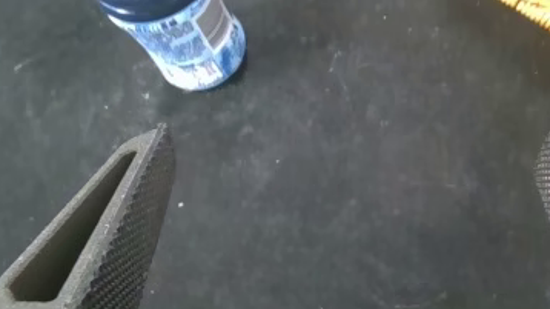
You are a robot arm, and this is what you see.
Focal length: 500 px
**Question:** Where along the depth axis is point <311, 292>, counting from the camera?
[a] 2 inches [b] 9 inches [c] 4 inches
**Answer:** [b] 9 inches

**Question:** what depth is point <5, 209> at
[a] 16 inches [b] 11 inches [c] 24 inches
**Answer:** [b] 11 inches

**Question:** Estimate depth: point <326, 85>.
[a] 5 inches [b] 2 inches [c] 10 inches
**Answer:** [c] 10 inches

